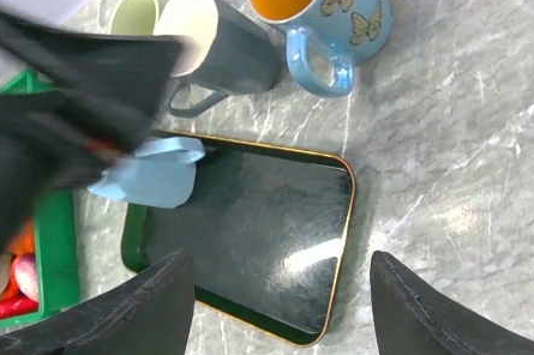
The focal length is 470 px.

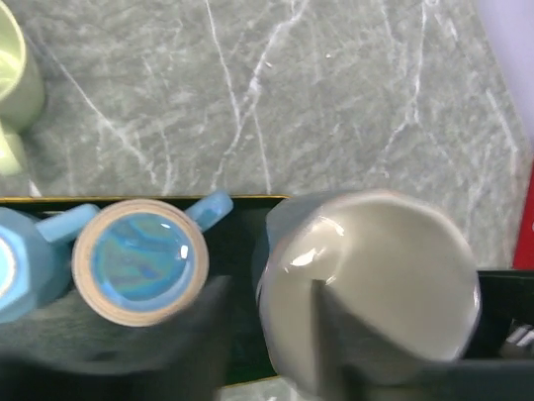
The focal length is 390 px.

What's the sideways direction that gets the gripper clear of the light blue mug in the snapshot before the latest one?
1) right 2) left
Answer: 1) right
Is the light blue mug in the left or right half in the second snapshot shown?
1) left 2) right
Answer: 1) left
